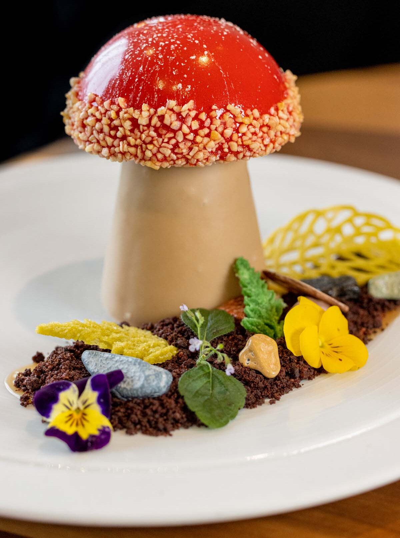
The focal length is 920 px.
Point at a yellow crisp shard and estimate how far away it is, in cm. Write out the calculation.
Position in the image: (113, 339)
Edge pixels: (39, 325), (176, 352)
Span in pixels = sqrt((176 - 39)**2 + (352 - 325)**2) = 140 px
Actual span ~ 4.2 cm
Distance = focal length * actual span / span in pixels = 920 * 4.2 / 140 = 27.6 cm
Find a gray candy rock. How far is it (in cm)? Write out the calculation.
Position in the image: (132, 374)
Edge pixels: (82, 356), (168, 388)
Span in pixels = sqrt((168 - 82)**2 + (388 - 356)**2) = 92 px
Actual span ~ 2.5 cm
Distance = focal length * actual span / span in pixels = 920 * 2.5 / 92 = 25.0 cm
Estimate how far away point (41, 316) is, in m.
0.321
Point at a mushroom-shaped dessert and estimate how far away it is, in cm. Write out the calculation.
Position in the image: (175, 142)
Edge pixels: (164, 316), (192, 15)
Span in pixels = sqrt((192 - 164)**2 + (316 - 15)**2) = 302 px
Actual span ~ 9.4 cm
Distance = focal length * actual span / span in pixels = 920 * 9.4 / 302 = 28.6 cm
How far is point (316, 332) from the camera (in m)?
0.271
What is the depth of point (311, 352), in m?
0.269
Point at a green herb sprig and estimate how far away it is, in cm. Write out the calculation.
Position in the image: (208, 378)
Edge pixels: (202, 308), (216, 426)
Span in pixels = sqrt((216 - 202)**2 + (426 - 308)**2) = 119 px
Actual span ~ 3.2 cm
Distance = focal length * actual span / span in pixels = 920 * 3.2 / 119 = 24.7 cm
